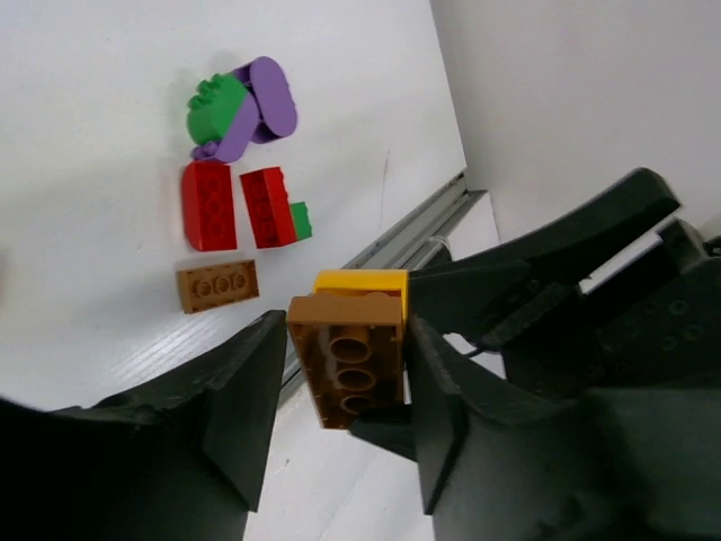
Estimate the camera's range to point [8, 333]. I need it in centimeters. 24.0 centimetres
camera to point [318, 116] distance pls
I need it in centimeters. 44.2 centimetres
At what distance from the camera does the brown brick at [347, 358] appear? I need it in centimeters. 13.1 centimetres
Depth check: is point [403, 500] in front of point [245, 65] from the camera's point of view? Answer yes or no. no
